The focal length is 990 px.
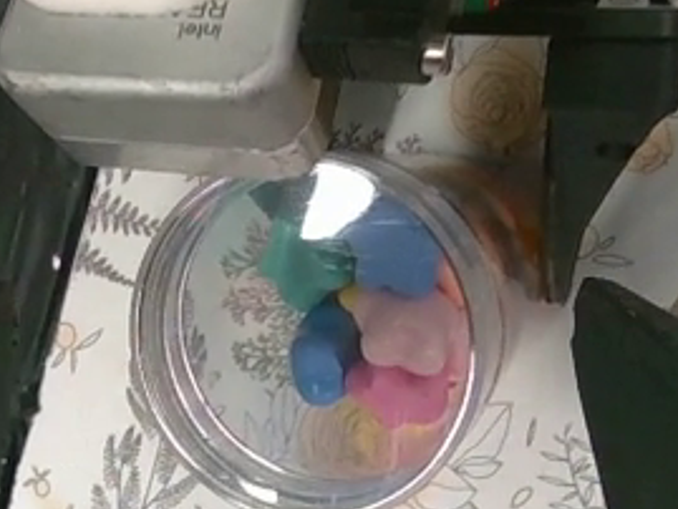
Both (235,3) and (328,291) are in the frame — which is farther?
(328,291)

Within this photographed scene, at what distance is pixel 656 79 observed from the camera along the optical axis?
0.162 m

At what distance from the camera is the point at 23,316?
1.090 ft

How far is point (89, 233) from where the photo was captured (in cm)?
31.8

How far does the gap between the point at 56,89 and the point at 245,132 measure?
0.025m

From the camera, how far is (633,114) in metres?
0.167

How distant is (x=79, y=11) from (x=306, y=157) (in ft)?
0.114

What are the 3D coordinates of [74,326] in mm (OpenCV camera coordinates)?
(-87, 23, 323)

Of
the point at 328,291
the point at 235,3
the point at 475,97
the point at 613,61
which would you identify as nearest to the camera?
the point at 235,3

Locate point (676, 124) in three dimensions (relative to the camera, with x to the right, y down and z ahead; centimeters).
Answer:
(9.0, -3.5, 26.5)

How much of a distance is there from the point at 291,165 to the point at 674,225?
0.167 m

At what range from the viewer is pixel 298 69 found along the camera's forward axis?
119 mm

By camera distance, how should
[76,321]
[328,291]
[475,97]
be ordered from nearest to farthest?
1. [328,291]
2. [475,97]
3. [76,321]

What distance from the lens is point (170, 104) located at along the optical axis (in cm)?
12.1

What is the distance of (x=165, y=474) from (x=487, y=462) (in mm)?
103

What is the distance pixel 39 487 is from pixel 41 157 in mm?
110

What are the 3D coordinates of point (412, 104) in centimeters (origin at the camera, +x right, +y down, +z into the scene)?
(2.1, -4.4, 28.5)

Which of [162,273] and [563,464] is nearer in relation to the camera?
[162,273]

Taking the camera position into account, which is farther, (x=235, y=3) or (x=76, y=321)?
(x=76, y=321)

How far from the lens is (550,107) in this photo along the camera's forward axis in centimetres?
17.0

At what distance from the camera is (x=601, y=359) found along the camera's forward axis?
138mm

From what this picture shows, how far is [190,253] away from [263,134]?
63 mm

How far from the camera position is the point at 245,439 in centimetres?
18.4
